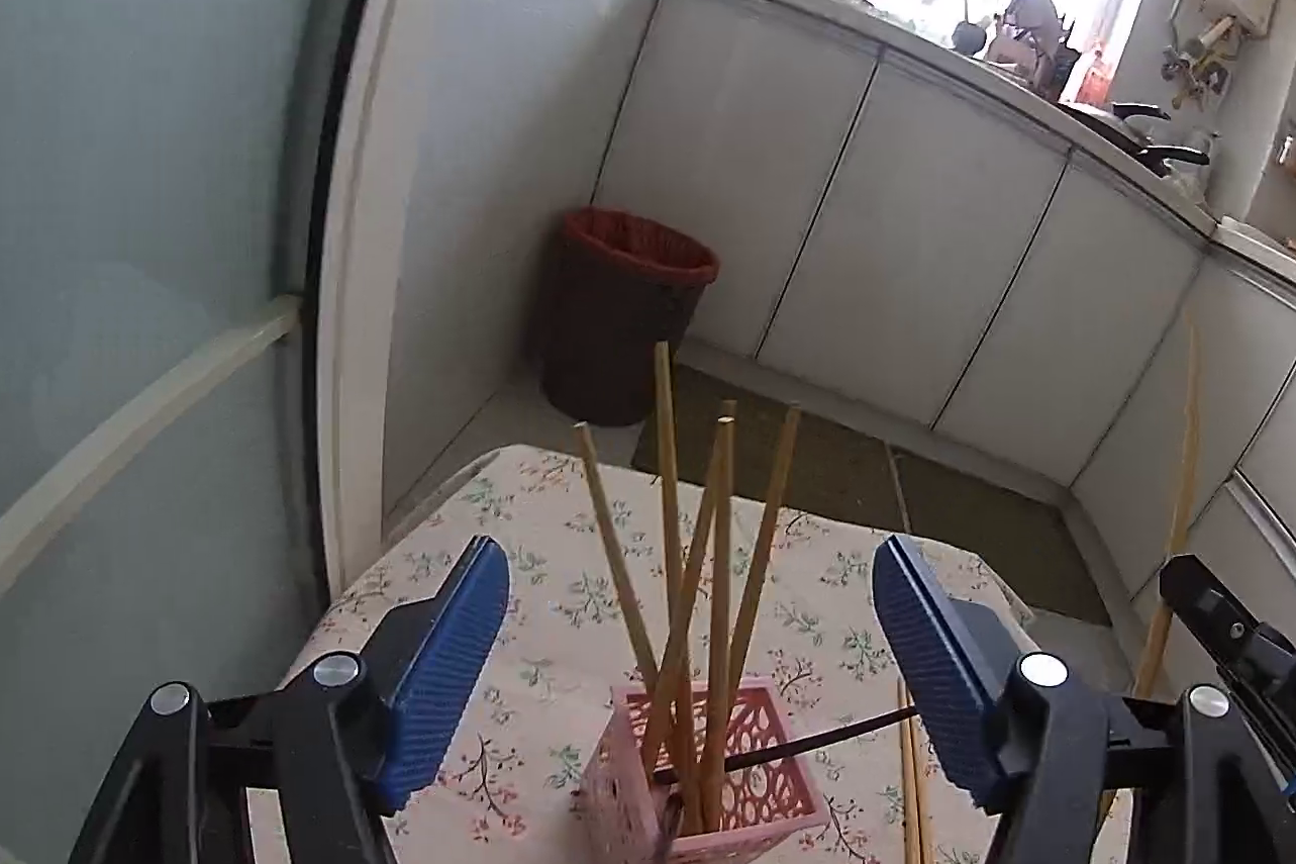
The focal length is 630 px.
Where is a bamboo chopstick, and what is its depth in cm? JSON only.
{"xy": [713, 774], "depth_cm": 22.5}
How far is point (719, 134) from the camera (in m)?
1.04
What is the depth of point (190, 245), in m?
0.16
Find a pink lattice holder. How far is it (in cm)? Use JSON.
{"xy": [770, 802], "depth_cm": 22.7}
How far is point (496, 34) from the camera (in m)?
0.51
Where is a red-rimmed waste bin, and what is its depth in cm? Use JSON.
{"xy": [629, 277], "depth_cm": 87.5}
